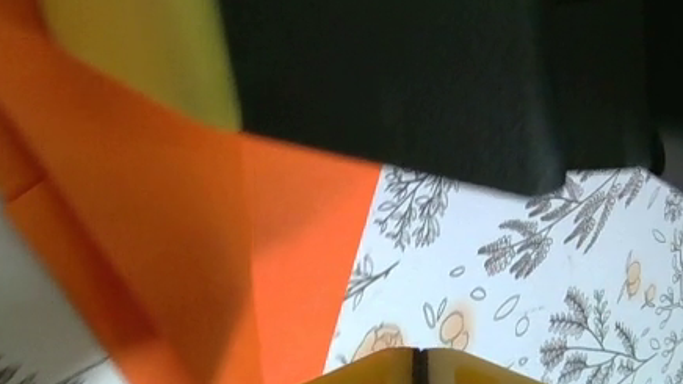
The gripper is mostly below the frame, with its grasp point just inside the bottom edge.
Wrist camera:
**Question:** Where does the paper at (138, 198) sit laterally compared with the fingertips?
(A) 1.8 inches left
(B) 1.8 inches right
**Answer:** (A)

**Question:** Depth to the paper at (138, 198), please.
(A) 21.7 inches
(B) 3.9 inches
(C) 6.9 inches
(D) 12.2 inches
**Answer:** (B)

